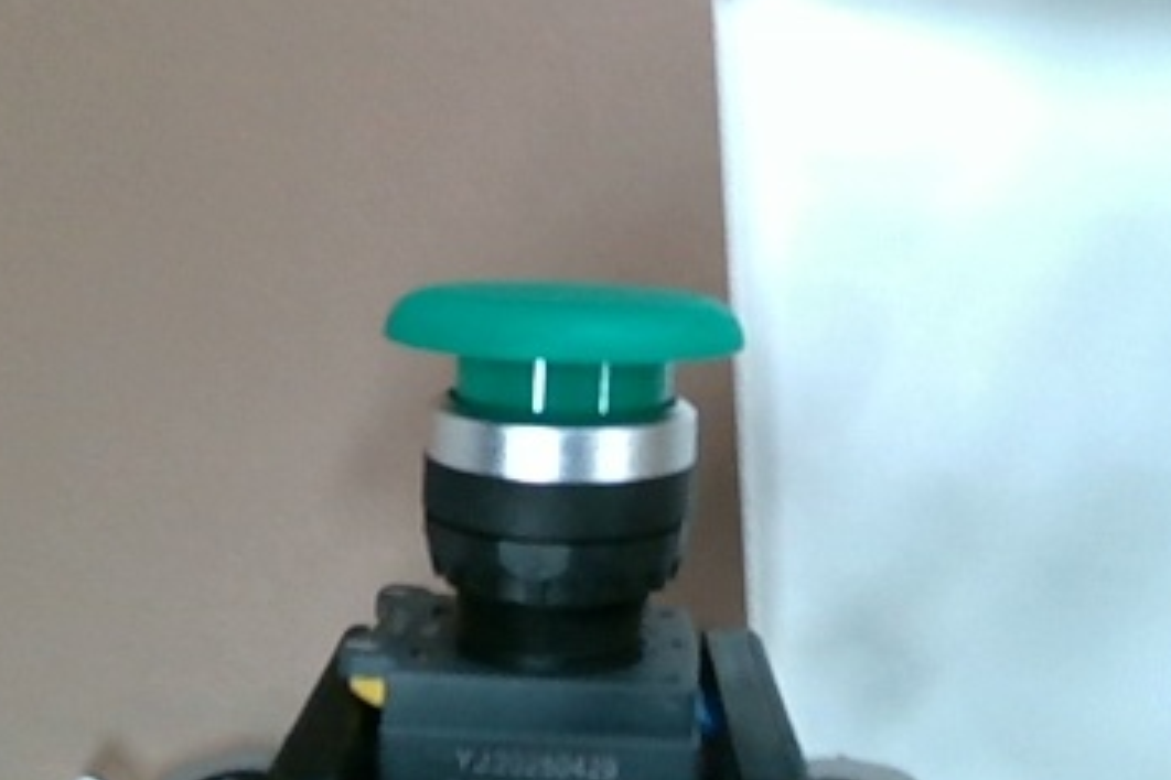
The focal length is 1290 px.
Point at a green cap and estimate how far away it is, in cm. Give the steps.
Position in the image: (547, 351)
Edge pixels: (407, 345), (694, 360)
Apparent size = √((694 − 407)² + (360 − 345)²) = 287 px
Physical size ≈ 3.1 cm
Depth = focal length × physical size / apparent size = 1290 × 3.1 / 287 = 13.9 cm
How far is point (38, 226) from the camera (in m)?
0.402
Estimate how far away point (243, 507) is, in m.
0.414
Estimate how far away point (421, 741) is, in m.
0.128
